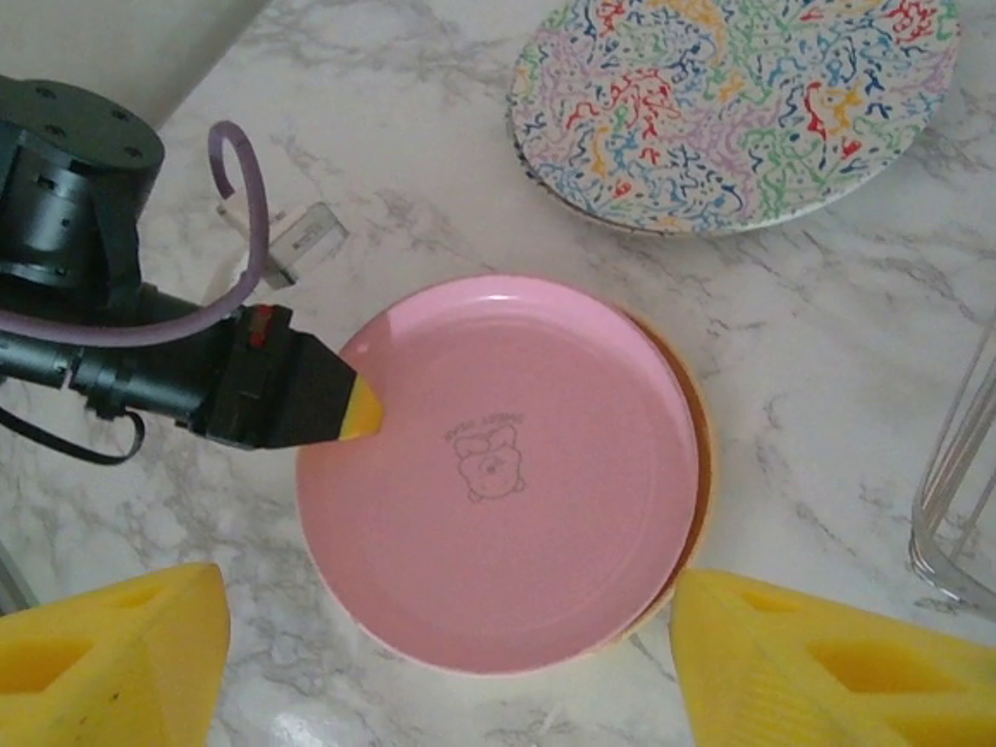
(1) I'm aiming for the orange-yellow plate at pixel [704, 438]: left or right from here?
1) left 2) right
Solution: 2
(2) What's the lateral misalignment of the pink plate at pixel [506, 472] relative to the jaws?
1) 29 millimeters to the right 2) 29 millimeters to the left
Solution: 1
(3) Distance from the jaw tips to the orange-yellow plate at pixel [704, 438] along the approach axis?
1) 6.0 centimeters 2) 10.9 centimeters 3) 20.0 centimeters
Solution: 3
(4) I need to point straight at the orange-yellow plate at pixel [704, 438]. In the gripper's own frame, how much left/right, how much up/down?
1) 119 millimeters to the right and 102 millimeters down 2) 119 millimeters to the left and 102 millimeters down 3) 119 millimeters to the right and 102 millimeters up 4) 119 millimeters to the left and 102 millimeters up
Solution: 1
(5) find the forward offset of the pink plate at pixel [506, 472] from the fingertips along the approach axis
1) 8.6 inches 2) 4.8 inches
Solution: 1
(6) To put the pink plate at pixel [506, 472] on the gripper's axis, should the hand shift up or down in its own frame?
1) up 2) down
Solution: 2
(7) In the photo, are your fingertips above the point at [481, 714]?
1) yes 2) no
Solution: 1
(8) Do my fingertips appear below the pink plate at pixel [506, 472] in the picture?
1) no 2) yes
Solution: 2
